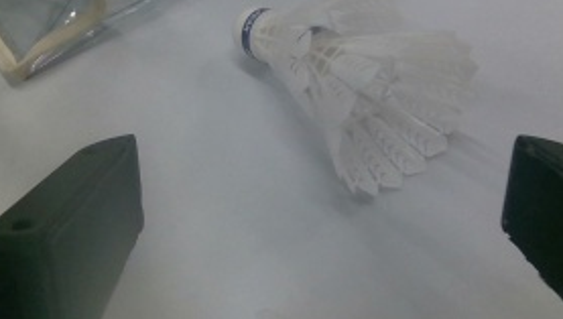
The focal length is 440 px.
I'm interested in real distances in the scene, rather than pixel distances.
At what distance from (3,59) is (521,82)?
0.880 ft

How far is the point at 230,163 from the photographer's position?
19.3 cm

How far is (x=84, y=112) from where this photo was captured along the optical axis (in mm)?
224

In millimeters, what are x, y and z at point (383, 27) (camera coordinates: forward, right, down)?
(196, 46, -60)

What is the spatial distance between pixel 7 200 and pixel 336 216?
150mm

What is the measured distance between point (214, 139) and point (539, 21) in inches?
6.48

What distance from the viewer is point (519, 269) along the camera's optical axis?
0.15 meters

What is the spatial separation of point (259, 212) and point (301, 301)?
1.53 inches

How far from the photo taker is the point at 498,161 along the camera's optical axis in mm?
173

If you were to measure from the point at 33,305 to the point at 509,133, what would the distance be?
0.574 ft

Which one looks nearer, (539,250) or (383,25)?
(539,250)

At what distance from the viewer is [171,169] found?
19.7cm

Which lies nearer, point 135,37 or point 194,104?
point 194,104

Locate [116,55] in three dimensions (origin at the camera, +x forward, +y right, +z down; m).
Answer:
(0.243, -0.092, -0.058)

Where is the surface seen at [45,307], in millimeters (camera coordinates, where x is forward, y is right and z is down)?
(65, -34, 21)

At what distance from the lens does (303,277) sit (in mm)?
162

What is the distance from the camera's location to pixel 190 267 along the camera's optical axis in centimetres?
17.2

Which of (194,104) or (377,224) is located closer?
(377,224)

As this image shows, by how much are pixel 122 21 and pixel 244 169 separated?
0.14 meters

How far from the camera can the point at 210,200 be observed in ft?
0.61

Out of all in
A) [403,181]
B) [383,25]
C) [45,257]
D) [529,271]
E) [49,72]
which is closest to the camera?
[45,257]

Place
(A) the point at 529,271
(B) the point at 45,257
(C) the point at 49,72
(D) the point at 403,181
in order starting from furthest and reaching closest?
1. (C) the point at 49,72
2. (D) the point at 403,181
3. (A) the point at 529,271
4. (B) the point at 45,257

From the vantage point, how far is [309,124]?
0.20 metres
